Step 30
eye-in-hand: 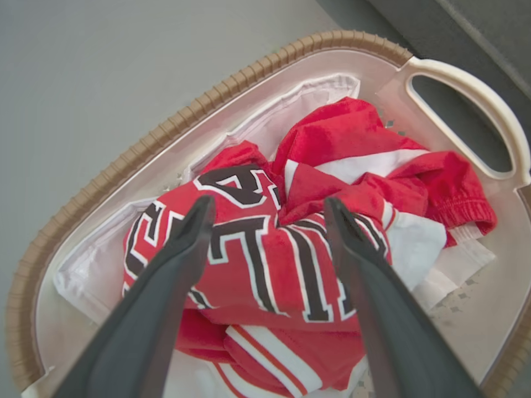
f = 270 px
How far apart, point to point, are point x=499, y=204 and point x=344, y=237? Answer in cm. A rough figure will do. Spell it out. eighteen centimetres
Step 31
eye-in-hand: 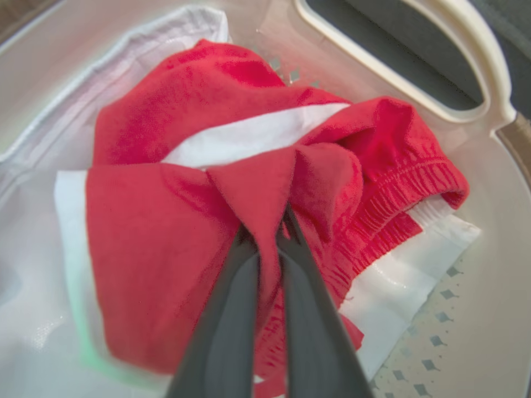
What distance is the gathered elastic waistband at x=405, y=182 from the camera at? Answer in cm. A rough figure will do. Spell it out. twelve centimetres
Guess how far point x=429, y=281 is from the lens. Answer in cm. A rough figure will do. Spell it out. sixteen centimetres
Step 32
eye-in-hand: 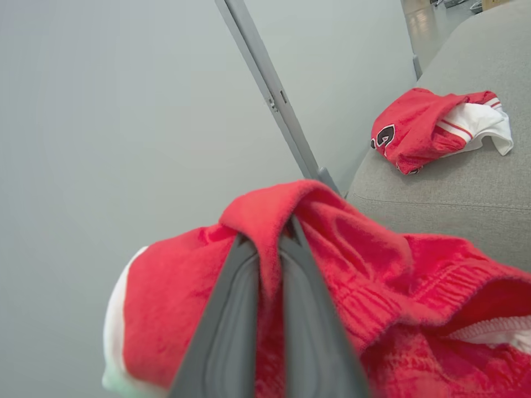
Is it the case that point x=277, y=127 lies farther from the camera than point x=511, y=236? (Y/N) Y
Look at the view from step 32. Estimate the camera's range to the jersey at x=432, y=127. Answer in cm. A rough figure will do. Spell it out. thirty-seven centimetres
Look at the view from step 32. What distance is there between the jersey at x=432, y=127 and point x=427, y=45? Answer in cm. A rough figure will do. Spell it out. two hundred thirty centimetres
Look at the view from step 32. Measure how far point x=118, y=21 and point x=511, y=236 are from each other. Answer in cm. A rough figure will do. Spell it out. sixty-five centimetres
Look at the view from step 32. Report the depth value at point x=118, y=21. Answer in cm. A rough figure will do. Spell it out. forty-two centimetres
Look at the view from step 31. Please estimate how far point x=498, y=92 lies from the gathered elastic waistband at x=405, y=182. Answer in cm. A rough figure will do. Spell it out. five centimetres
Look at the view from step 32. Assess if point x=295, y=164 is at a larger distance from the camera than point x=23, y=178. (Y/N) Y
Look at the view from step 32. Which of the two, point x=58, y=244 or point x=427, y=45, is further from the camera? point x=427, y=45
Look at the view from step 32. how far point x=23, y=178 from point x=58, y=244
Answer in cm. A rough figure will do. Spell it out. eleven centimetres
